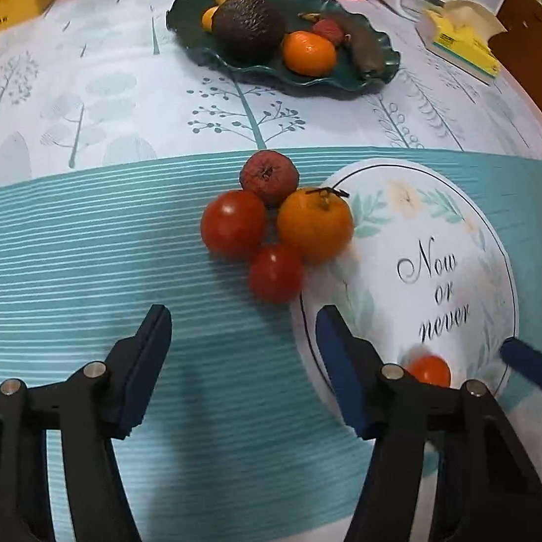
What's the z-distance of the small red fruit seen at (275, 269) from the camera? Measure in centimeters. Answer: 13.4 centimeters
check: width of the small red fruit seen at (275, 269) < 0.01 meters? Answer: no
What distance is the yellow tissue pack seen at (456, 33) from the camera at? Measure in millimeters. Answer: 285 millimeters
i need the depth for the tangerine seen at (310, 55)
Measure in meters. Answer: 0.204 meters
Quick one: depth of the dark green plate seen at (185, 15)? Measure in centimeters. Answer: 24.1 centimeters
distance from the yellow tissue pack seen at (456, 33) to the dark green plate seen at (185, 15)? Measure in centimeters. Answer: 38.7 centimeters
